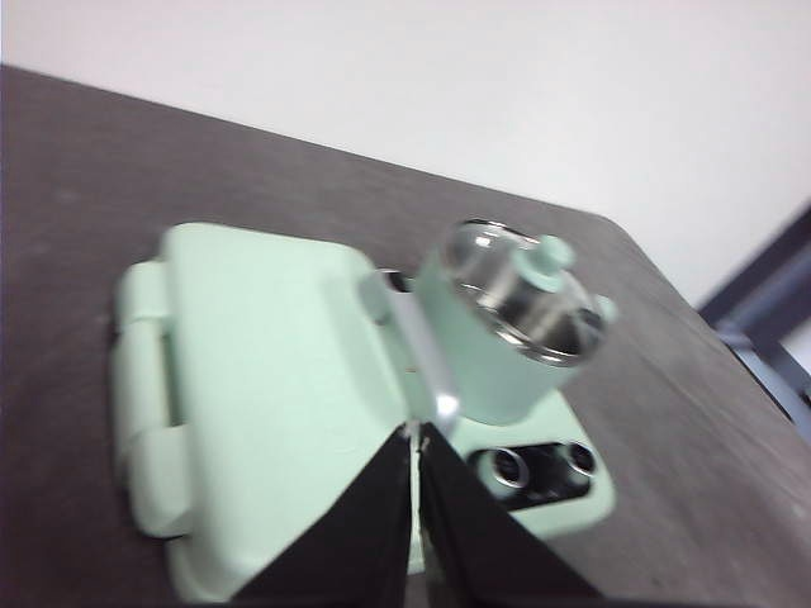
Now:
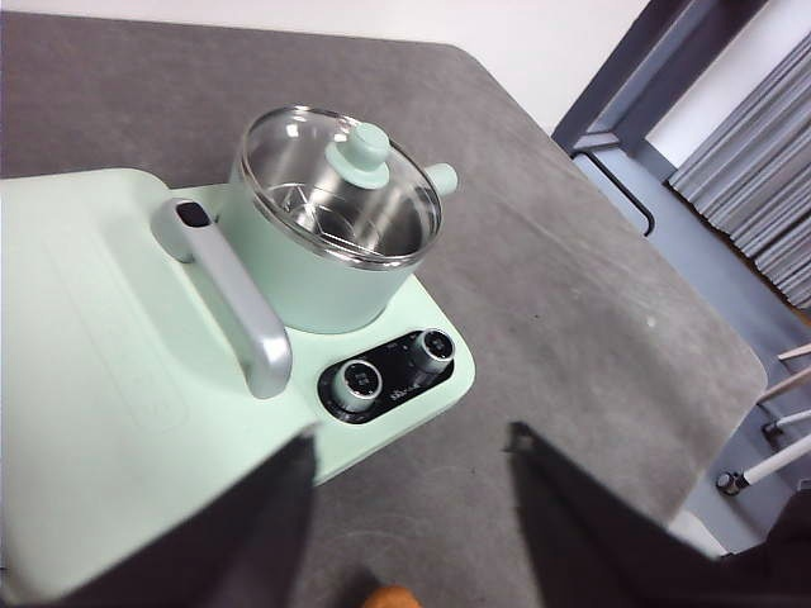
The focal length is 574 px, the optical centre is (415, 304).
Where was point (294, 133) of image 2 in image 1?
[483, 244]
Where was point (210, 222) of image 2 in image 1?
[410, 291]
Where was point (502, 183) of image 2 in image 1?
[643, 338]
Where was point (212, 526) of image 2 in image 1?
on the gripper
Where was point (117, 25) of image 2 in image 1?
[338, 155]
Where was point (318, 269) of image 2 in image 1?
[488, 349]
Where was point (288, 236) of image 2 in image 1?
[468, 315]
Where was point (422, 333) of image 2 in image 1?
[563, 445]
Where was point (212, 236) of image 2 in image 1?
[410, 302]
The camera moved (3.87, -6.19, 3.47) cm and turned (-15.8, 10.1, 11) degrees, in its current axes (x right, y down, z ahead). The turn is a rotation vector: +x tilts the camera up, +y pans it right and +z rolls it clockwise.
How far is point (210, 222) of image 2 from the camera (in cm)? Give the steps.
Match in image 1: (410, 291)
Lens distortion: small
Corrected for the turn = (410, 291) rotated by (15.8, -10.1, -11) degrees = (286, 138)
Disparity in y = 138 - 222 = -84 px
Pixels from centre = 138 - 304 = -166 px
Depth = (focal length * move down - pixels from centre * move ahead) / disparity = (574 * (-6.19) - (-166) * 3.47) / (-84) = (-3553.06 - (-576.02)) / (-84) = -2977.04 / (-84) = 35.4 cm
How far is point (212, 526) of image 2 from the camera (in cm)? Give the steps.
Match in image 1: it moves with the camera, so can't triangulate
Depth by eye ~ 8.3 cm
